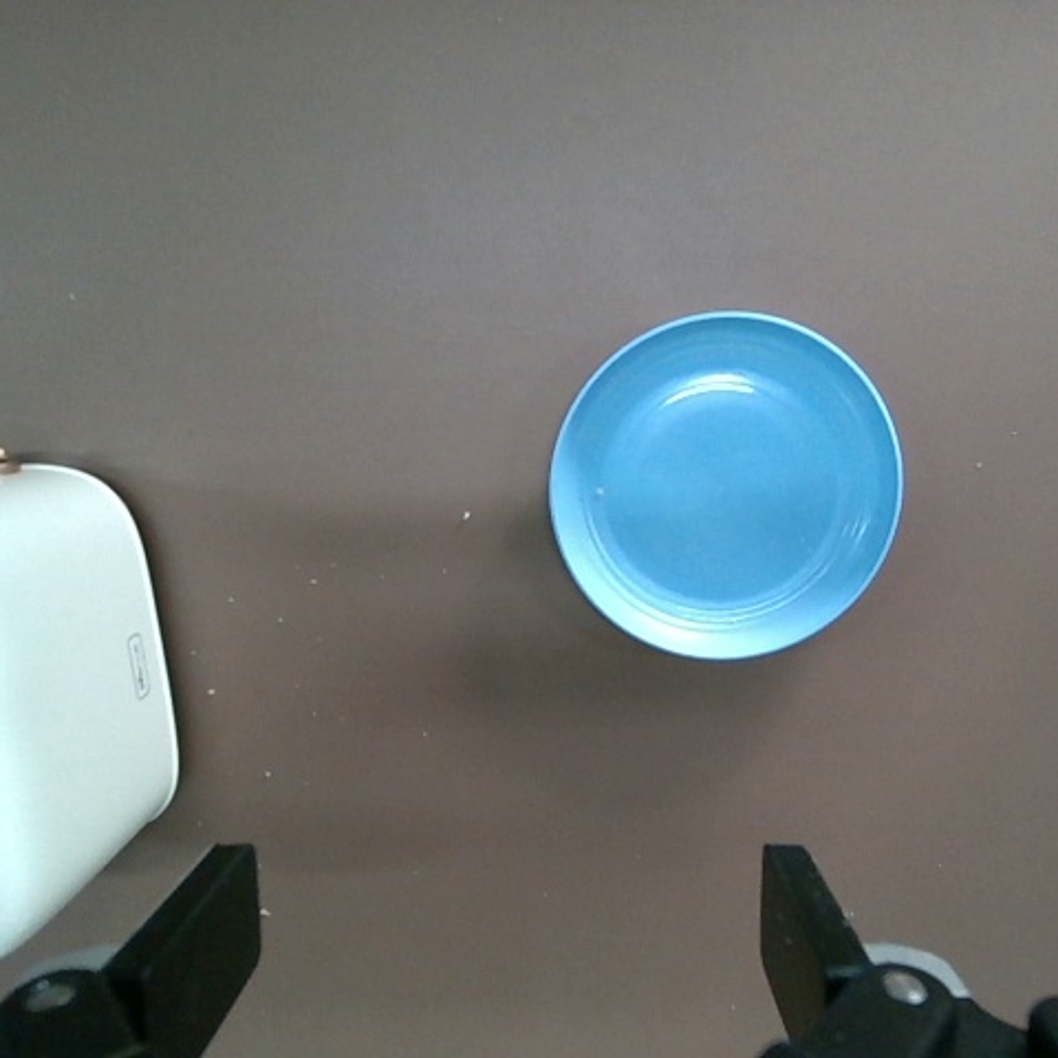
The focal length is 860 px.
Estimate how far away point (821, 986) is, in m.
0.115
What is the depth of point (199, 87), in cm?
46.6
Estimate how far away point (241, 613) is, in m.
0.526
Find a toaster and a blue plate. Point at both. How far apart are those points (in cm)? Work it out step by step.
Toaster: at (12, 684), depth ≈ 38.4 cm
Blue plate: at (728, 483), depth ≈ 50.0 cm
Difference in the image plane ≈ 35.9 cm
Depth difference = 50.0 - 38.4 = 11.6 cm
Total distance = √(difference in the image plane² + depth difference²) = √(35.9² + 11.6²) = 37.7 cm
